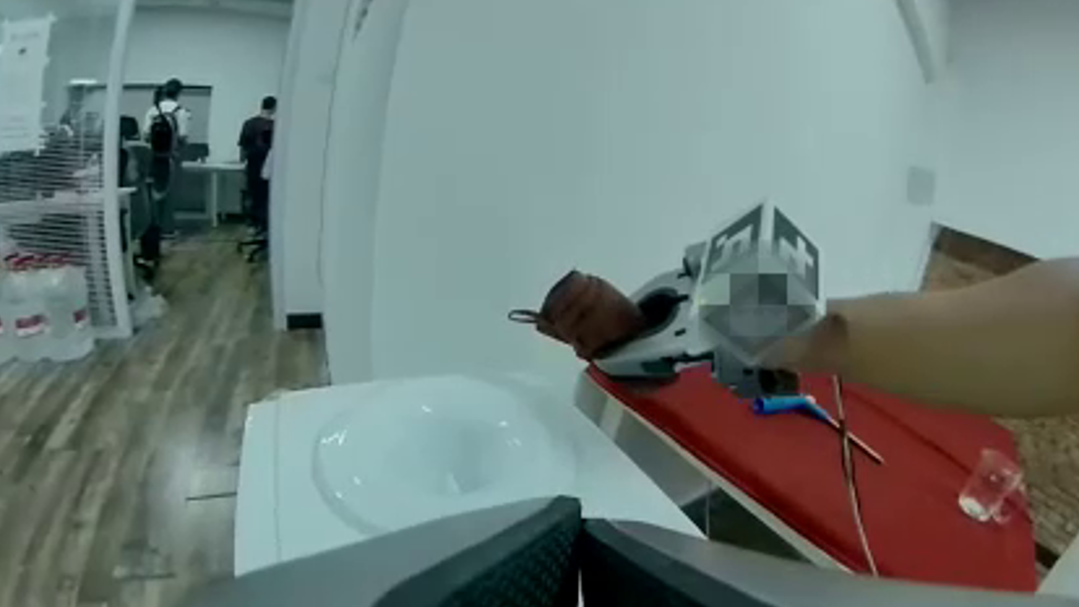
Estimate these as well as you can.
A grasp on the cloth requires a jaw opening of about 3.0 inches.
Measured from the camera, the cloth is 13.0 inches away.
